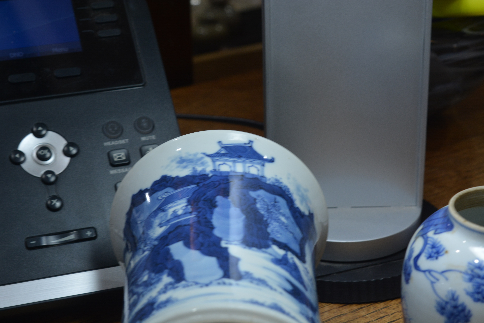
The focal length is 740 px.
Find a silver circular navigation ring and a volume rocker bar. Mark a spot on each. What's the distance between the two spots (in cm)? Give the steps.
Silver circular navigation ring: pixel (38, 164), depth: about 42.1 cm
Volume rocker bar: pixel (60, 238), depth: about 40.3 cm
Gap across the image: about 4.4 cm
Depth gap = 42.1 - 40.3 = 1.8 cm
Total distance = sqrt(gap across the image^2 + depth gap^2) = sqrt(4.4^2 + 1.8^2) = 4.8 cm
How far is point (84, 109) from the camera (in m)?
0.44
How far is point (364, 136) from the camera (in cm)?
43.6
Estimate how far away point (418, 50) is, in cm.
41.9
